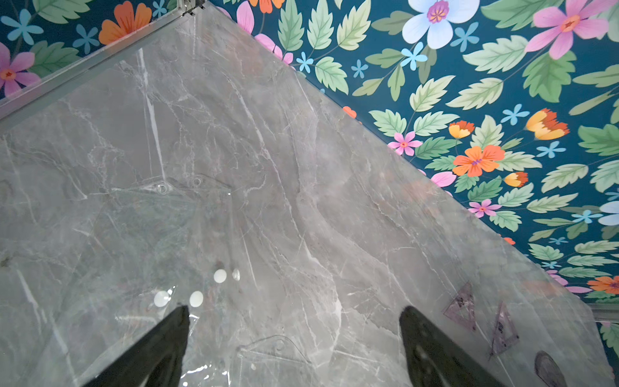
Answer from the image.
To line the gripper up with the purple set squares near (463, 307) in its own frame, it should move 27.9cm to the right and 23.8cm down.
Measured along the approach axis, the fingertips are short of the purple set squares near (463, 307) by 18.3cm.
